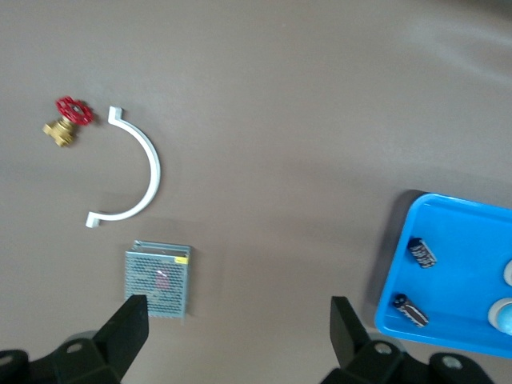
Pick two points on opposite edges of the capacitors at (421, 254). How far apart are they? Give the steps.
Actual span ≈ 5.6 cm
Endpoints: (410, 239), (431, 266)
Apparent span = √((431 - 410)² + (266 - 239)²) = 34 px
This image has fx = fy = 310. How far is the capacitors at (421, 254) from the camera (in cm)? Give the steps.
Depth = focal length · actual span / apparent span = 310 · 5.6 / 34 = 51.1 cm
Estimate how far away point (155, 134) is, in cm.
49.9
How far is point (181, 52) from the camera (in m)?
0.477
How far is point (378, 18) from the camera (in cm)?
47.4
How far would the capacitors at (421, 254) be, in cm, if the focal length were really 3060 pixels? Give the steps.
Depth = focal length · actual span / apparent span = 3060 · 5.6 / 34 = 504.0 cm
